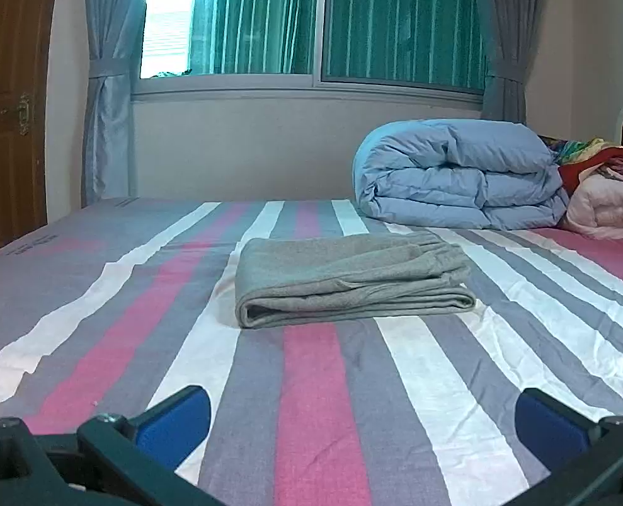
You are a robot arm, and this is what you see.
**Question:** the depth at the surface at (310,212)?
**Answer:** About 1190 mm

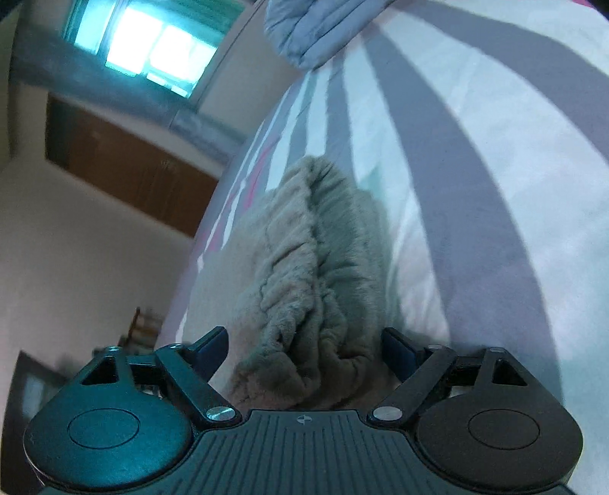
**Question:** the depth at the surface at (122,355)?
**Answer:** About 74 mm

